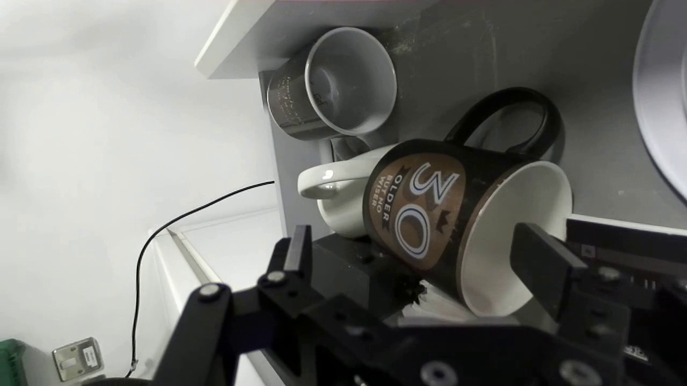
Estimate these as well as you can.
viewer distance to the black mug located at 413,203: 205 millimetres
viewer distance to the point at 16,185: 820 millimetres
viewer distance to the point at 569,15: 198 millimetres
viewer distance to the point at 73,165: 865 millimetres
